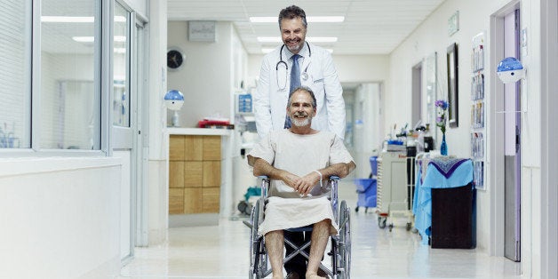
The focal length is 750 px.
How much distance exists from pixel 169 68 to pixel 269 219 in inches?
267

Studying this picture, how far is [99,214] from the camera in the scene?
14.9ft

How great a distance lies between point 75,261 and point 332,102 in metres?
1.63

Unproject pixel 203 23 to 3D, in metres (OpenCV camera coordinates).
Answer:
(-0.99, -1.53, 9.92)

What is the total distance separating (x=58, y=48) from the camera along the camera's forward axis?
409 cm

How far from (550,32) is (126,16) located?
3.15 m

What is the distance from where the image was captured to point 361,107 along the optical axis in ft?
64.5

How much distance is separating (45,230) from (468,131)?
180 inches

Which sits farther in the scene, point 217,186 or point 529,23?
point 217,186

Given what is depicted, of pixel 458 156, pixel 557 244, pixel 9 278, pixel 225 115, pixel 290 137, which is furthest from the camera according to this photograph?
pixel 225 115

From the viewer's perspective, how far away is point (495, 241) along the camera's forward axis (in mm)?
6160

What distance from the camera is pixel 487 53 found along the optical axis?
20.9 ft

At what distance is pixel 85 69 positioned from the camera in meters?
4.69

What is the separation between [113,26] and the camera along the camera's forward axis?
5062 mm

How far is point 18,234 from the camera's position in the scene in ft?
10.3

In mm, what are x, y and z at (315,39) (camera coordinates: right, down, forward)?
(576, -1562, 11742)

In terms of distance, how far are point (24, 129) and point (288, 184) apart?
4.19 ft

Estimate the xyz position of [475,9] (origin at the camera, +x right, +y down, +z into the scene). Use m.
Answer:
(1.79, -1.19, 6.84)

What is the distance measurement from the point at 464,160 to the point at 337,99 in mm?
2900

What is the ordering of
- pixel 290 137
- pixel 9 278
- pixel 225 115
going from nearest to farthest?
pixel 9 278 < pixel 290 137 < pixel 225 115

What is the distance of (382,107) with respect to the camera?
1393 centimetres

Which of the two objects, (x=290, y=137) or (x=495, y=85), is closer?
(x=290, y=137)

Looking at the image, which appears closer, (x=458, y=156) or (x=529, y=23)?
(x=529, y=23)
